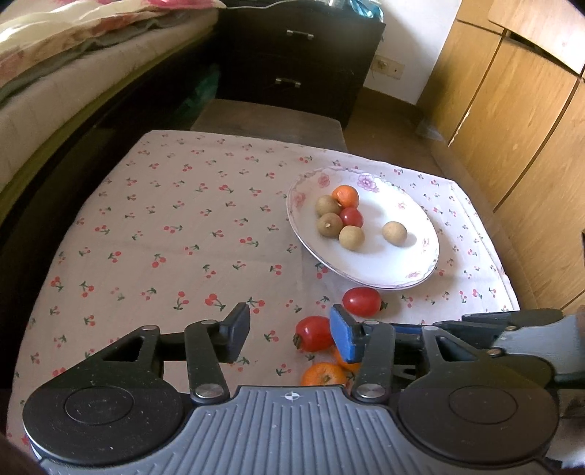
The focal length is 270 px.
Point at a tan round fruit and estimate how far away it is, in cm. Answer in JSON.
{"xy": [352, 236], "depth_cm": 28.0}
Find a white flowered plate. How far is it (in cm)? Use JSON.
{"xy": [384, 266], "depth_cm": 29.2}
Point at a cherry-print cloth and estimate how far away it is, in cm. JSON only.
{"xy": [185, 233], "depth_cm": 26.8}
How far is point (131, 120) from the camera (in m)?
0.364
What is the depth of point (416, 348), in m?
0.085
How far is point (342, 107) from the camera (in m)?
0.960
